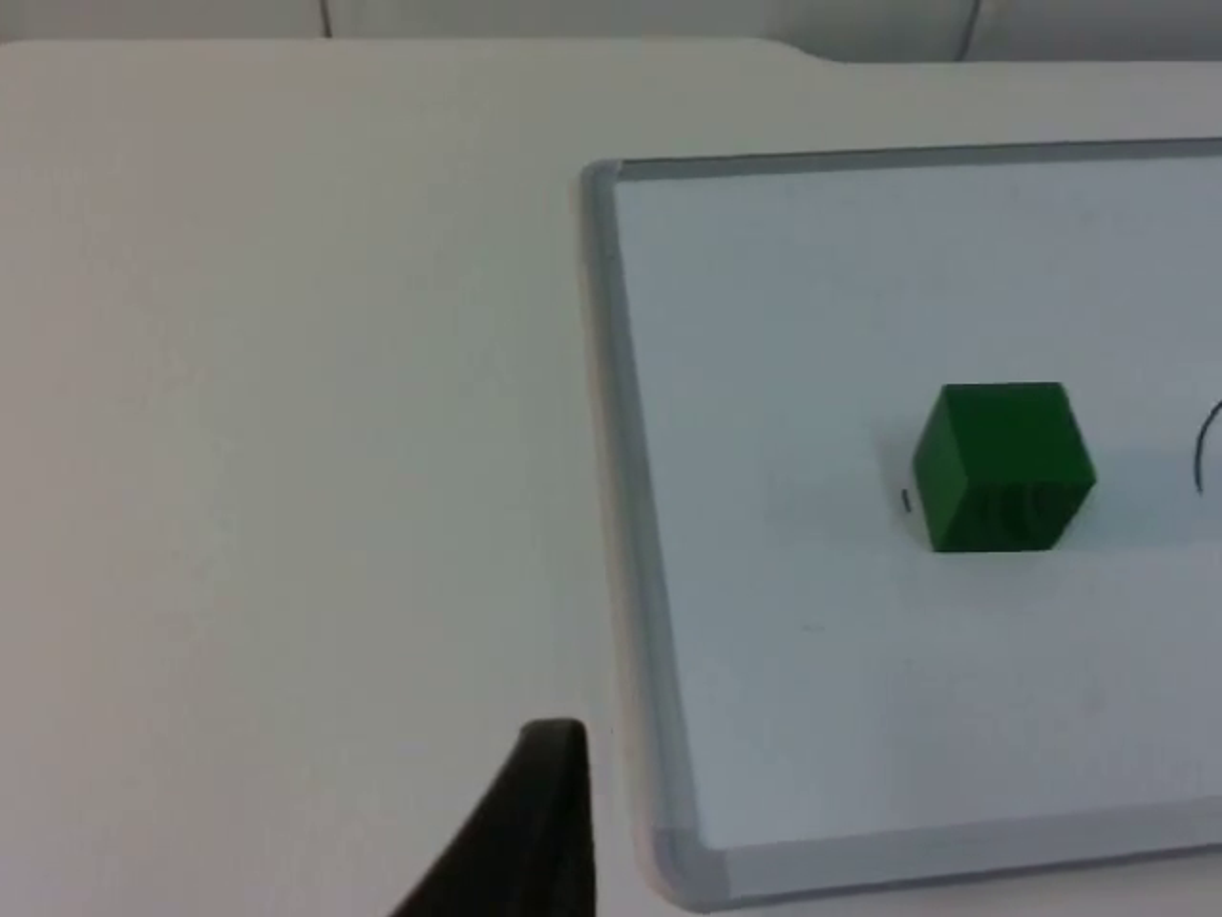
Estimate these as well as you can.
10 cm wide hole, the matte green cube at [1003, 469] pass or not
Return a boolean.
true
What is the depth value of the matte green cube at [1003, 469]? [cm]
approx. 43.7 cm
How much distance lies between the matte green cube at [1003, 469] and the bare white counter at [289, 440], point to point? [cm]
approx. 29.0 cm
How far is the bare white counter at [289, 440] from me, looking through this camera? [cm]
approx. 50.0 cm
